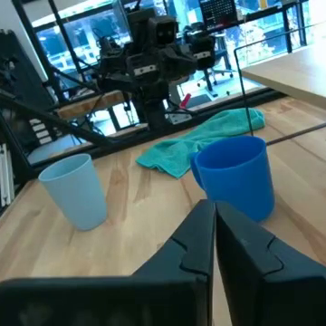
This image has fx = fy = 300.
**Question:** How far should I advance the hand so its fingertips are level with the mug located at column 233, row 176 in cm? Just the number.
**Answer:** 19.8

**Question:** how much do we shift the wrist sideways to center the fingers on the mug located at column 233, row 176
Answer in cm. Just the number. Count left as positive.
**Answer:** -3.5

